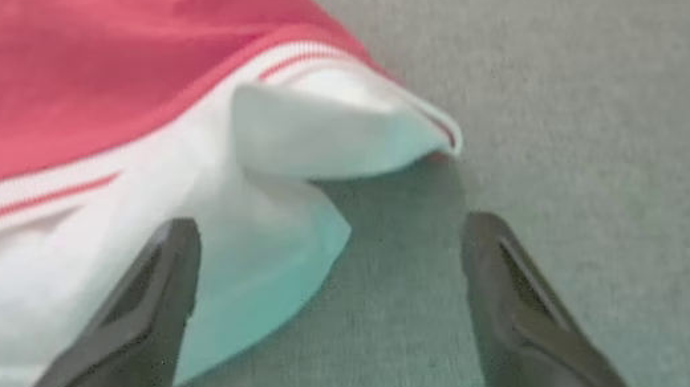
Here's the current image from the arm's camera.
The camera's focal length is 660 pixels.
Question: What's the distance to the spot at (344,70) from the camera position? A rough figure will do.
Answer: about 151 millimetres

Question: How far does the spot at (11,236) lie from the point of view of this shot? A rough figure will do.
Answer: about 162 millimetres

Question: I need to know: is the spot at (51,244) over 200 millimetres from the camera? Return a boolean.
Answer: false

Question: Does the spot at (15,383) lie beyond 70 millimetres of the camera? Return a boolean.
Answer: true

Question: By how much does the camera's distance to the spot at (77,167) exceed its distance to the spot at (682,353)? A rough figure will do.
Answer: about 29 millimetres

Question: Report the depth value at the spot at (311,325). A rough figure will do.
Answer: about 157 millimetres

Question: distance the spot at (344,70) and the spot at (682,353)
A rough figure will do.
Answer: about 98 millimetres

